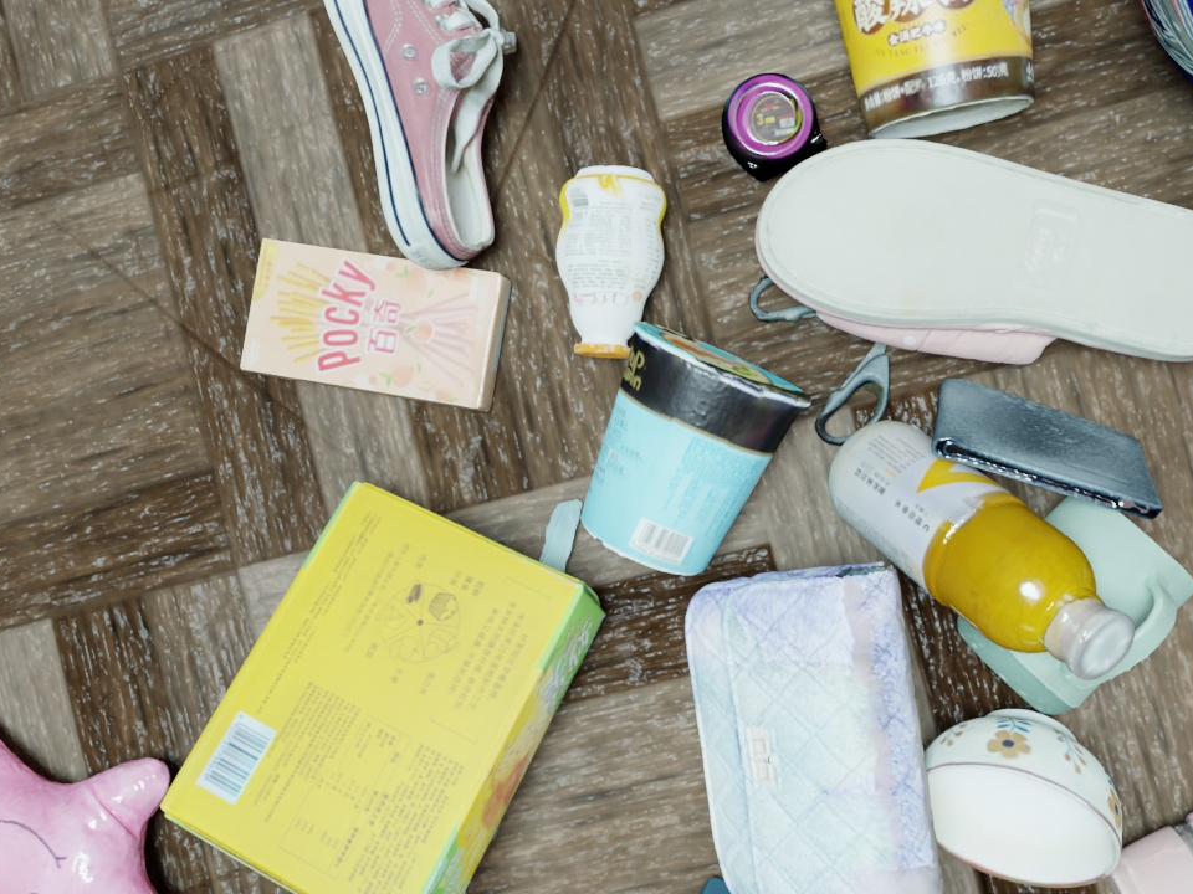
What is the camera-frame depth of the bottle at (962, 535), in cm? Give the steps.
Edges: (840, 446), (1120, 662)
Physical span across the view ≈ 18.4 cm
Span in pixels = √((1120 − 840)² + (662 − 446)²) = 354 px
Focal length ≈ 1140 px
Depth = focal length × physical span / span in pixels = 1140 × 18.4 / 354 = 59.3 cm
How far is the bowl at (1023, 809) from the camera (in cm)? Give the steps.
Edges: (929, 798), (1119, 798)
Physical span across the view ≈ 10.5 cm
Span in pixels = 1119 − 929 = 190 px
Depth = focal length × physical span / span in pixels = 1140 × 10.5 / 190 = 63.0 cm
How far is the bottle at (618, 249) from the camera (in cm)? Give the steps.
Edges: (613, 164), (605, 358)
Physical span across the view ≈ 11.4 cm
Span in pixels = √((613 − 605)² + (358 − 164)²) = 194 px
Depth = focal length × physical span / span in pixels = 1140 × 11.4 / 194 = 67.0 cm
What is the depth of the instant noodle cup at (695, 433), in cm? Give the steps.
Edges: (730, 353), (639, 564)
Physical span across the view ≈ 13.2 cm
Span in pixels = √((730 − 639)² + (564 − 353)²) = 230 px
Depth = focal length × physical span / span in pixels = 1140 × 13.2 / 230 = 65.4 cm
